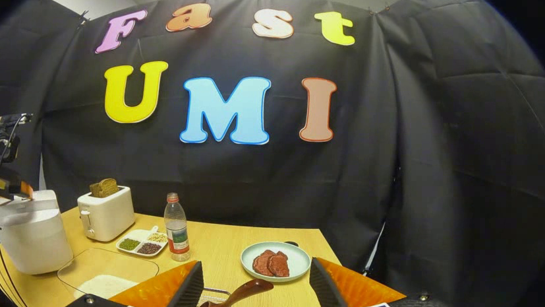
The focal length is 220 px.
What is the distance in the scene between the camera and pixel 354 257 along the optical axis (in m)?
0.811

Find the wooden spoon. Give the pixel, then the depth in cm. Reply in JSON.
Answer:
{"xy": [230, 303], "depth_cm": 23.4}

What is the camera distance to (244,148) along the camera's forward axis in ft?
2.647

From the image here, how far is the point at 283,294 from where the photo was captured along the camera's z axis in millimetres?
390

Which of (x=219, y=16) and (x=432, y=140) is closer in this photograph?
(x=432, y=140)

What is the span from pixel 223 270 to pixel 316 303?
0.267 m

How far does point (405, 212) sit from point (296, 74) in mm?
762

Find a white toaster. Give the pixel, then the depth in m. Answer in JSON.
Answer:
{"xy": [104, 213], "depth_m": 0.483}

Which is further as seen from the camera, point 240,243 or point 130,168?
point 130,168

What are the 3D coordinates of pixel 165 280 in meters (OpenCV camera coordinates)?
(-0.062, 0.084, 0.091)

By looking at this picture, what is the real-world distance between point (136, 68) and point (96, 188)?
0.614 meters

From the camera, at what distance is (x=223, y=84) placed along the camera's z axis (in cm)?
79.0

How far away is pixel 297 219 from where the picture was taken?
836mm

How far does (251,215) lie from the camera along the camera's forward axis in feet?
2.702

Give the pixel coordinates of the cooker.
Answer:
(32,237)

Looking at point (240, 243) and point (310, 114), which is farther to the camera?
point (310, 114)

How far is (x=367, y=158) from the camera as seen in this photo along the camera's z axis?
81.7 cm

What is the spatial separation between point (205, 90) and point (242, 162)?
1.185ft

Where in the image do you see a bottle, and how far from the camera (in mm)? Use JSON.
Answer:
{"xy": [176, 227], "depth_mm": 482}

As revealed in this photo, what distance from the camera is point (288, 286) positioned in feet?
1.374

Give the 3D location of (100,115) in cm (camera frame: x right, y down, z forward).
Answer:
(-77.6, -22.5, 71.7)
